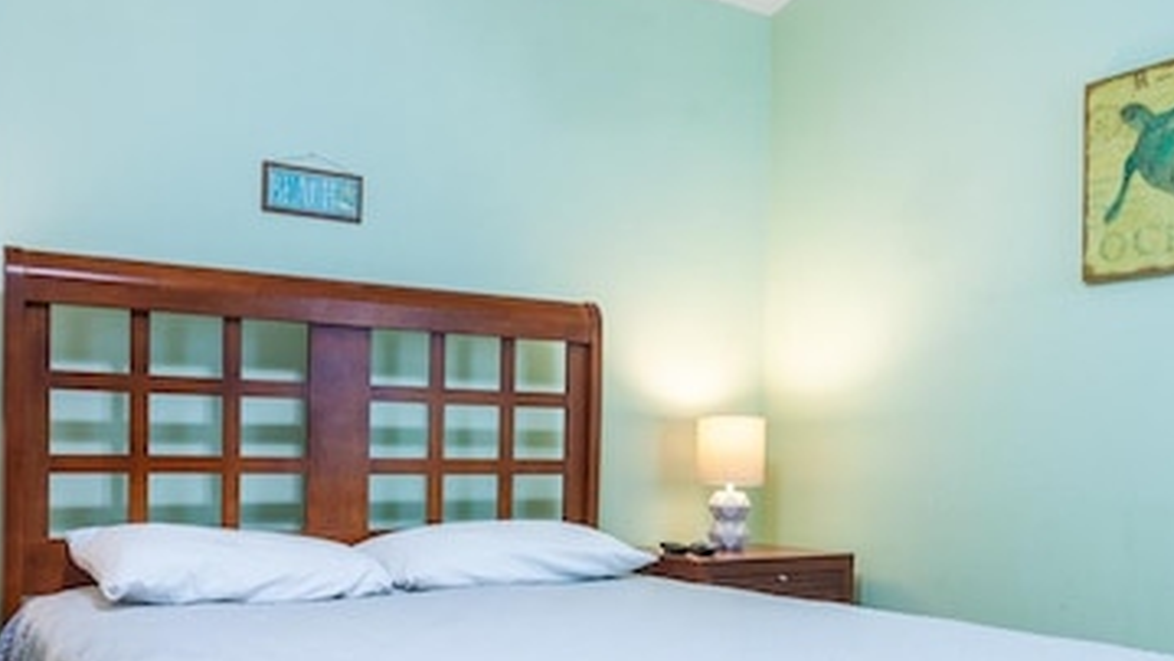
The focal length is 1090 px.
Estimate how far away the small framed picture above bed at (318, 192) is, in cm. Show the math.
Opposite edges: (260, 185), (364, 198)
True size: about 28.7 cm
Size in pixels = sqrt((364 - 260)^2 + (198 - 185)^2) = 105 px
Distance from the camera = focal length * true size / size in pixels = 1090 * 28.7 / 105 = 297.9 cm
